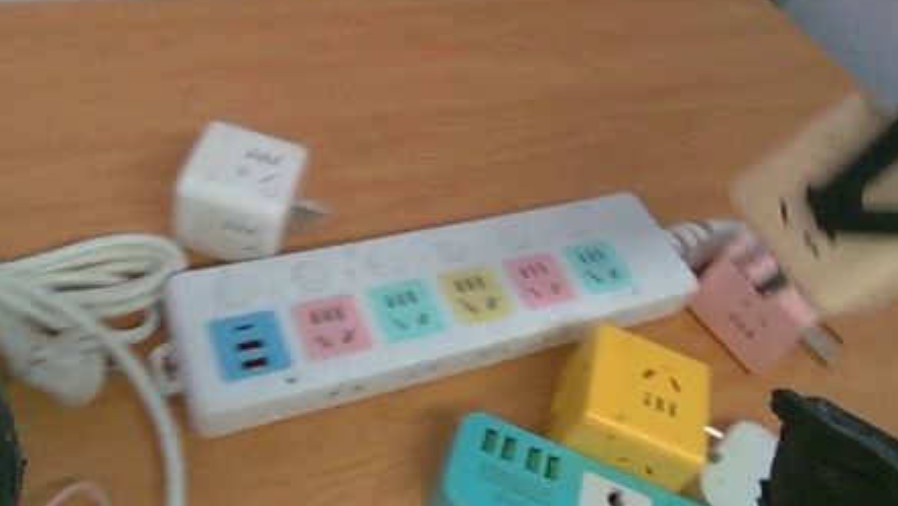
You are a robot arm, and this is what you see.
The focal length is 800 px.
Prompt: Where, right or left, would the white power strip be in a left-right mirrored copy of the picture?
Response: right

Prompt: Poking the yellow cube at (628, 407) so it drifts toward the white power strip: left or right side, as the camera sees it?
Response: right

